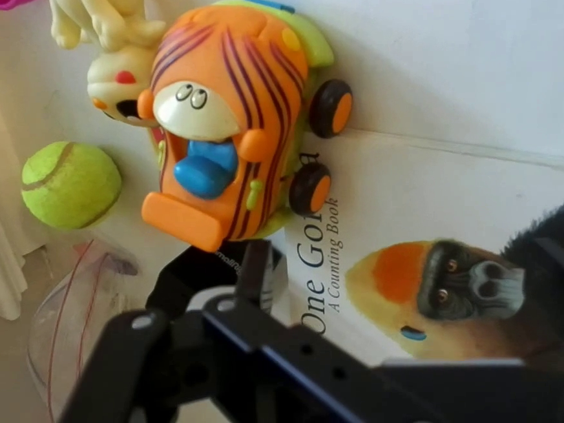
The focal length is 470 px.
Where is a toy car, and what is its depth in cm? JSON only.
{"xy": [232, 113], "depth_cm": 20.8}
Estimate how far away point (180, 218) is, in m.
0.236
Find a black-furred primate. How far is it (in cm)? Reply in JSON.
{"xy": [473, 281], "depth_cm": 25.3}
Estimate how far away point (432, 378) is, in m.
0.092
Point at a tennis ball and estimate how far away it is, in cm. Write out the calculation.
Position in the image: (70, 185)
Endpoints: (72, 142), (72, 229)
Apparent size = 229 - 142 = 87 px
Real size ≈ 6.2 cm
Depth = focal length * real size / apparent size = 470 * 6.2 / 87 = 33.5 cm
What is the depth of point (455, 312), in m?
0.268
